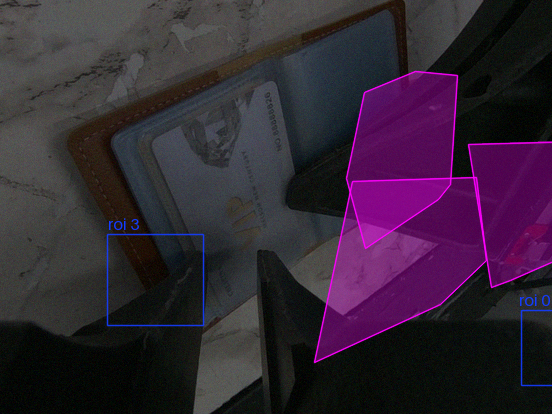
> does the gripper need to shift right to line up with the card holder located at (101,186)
no
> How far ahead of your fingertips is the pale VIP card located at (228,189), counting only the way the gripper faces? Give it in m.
0.020 meters
